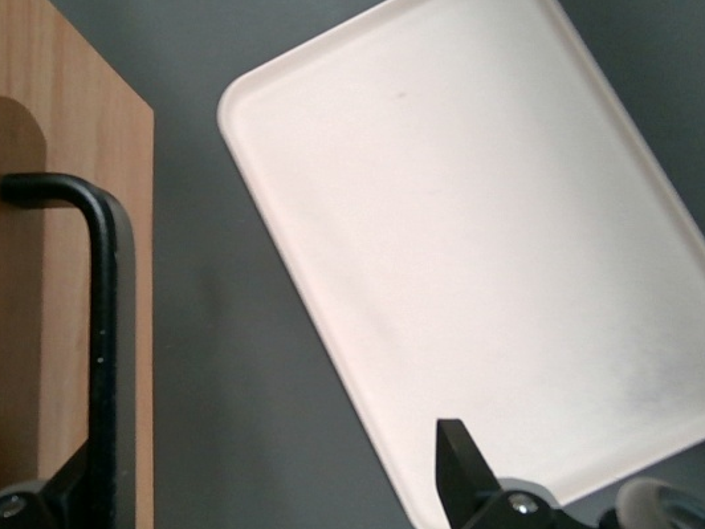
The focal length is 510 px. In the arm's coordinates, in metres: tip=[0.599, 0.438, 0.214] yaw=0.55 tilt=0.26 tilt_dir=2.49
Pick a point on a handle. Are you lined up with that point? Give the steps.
Handle: at (109, 332)
Spot straight below the gripper: (329, 358)
Error right in the picture: about -0.034 m
Error up in the picture: about 0.031 m
Picture right, in the arm's axes = (cos(yaw), sin(yaw)) = (cos(0.55), sin(0.55)) = (0.853, 0.523)
Picture up, in the arm's axes = (-sin(yaw), cos(yaw)) = (-0.523, 0.853)
Move = error right * picture right + error up * picture up = -0.034 * (0.853, 0.523) + 0.031 * (-0.523, 0.853) = (-0.045, 0.009) m
New position = tip + move = (0.599, 0.438) + (-0.045, 0.009) = (0.554, 0.447) m
Distance to move = sqrt((-0.045)^2 + 0.009^2) = 0.046 m
Lined up (within 0.02 m)? 0.046 >= 0.02, so no
